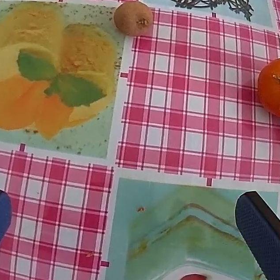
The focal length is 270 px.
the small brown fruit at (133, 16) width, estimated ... 28 mm
